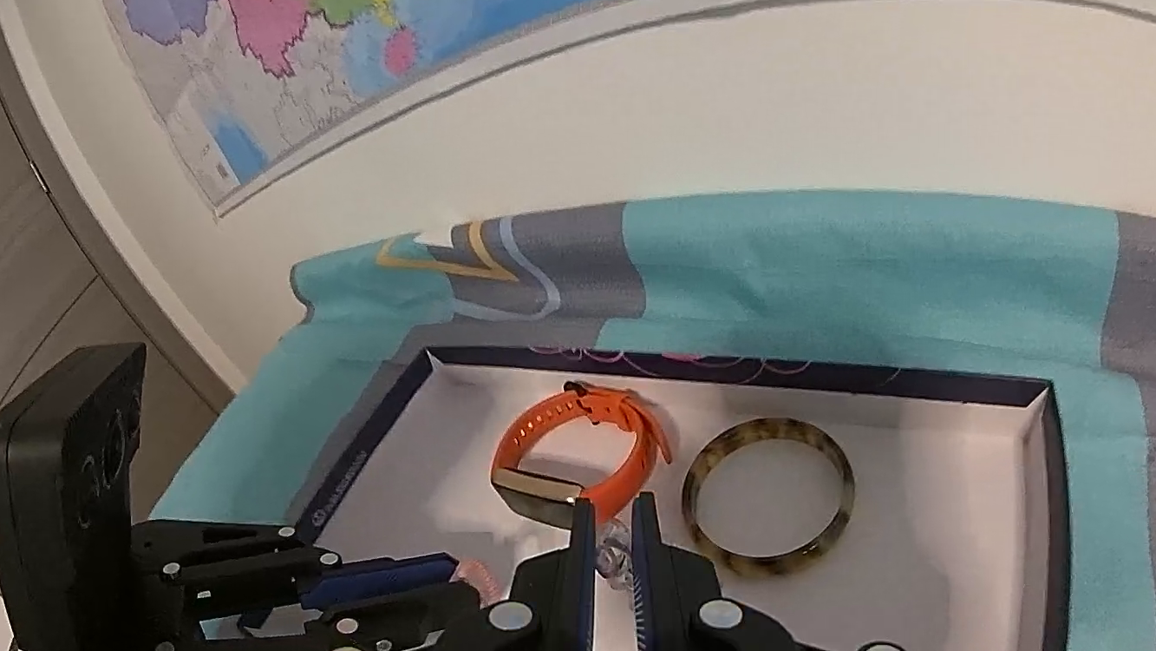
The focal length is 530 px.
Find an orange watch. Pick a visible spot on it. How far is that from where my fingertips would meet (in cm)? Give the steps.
Where the fingertips would meet: at (614, 528), depth ≈ 12.9 cm
Orange watch: at (536, 496), depth ≈ 19.1 cm
Ahead = object depth - fingertip depth = 19.1 - 12.9 = 6.2 cm
Right of the fingertips ≈ -2.8 cm
Down from the fingertips ≈ 0.6 cm
Straight-line distance = √(ahead² + right² + down²) = √(6.2² + (-2.8)² + 0.6²) = 6.8 cm
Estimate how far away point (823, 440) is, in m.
0.18
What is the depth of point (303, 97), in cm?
32.5
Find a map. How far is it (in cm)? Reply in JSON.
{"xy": [276, 19], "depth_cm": 26.8}
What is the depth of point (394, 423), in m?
0.27
